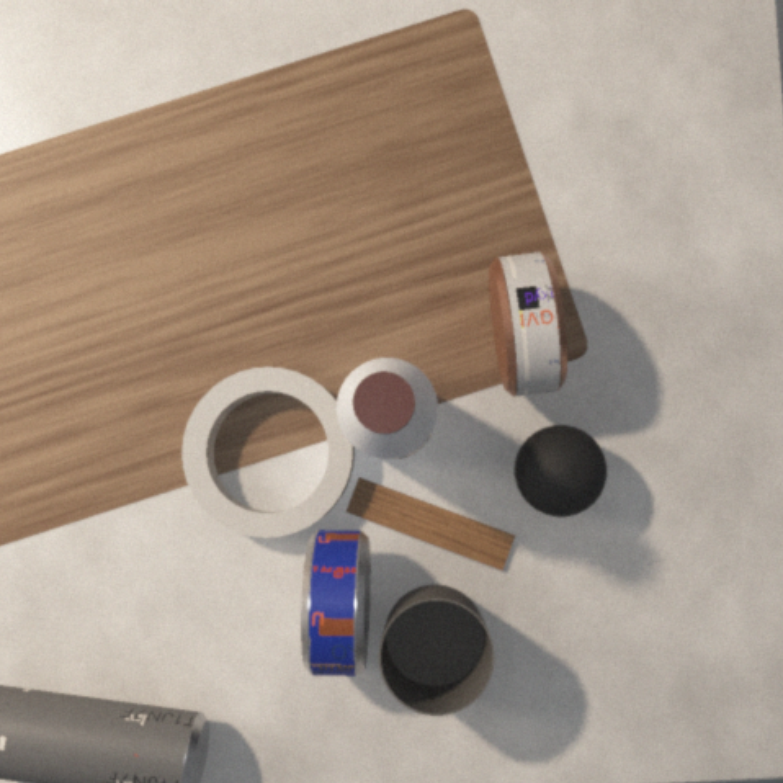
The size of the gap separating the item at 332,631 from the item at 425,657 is 0.9cm.
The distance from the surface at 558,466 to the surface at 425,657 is 15.3cm.
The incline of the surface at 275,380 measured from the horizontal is 0°.
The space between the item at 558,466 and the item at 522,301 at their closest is 2.1cm.
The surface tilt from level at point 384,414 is 0°.
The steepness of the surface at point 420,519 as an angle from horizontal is 0°.
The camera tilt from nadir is 4°.
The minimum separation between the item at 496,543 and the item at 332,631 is 1.8cm.
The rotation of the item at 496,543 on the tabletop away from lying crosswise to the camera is 21°.
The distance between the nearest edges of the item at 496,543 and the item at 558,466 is 2.6cm.
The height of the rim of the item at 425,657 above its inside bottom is 7.1cm.
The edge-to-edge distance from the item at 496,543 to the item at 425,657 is 2.1cm.
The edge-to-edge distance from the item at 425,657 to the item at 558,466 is 6.9cm.
